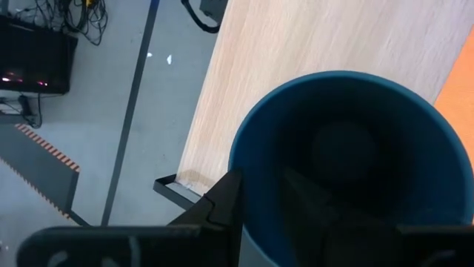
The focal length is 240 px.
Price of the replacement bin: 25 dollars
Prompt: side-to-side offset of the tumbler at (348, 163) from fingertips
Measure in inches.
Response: Right 2.7 inches.

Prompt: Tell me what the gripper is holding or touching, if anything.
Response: The gripper's fingers are at the near rim of a dark blue, round, open container, and they seem to be touching or gripping it.

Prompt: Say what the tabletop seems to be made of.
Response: The tabletop seems to be made of wood or a wood-look laminate.

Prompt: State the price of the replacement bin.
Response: 25 dollars

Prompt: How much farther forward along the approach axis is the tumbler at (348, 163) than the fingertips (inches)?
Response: About 2.4 inches.

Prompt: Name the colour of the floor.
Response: The floor is grey.

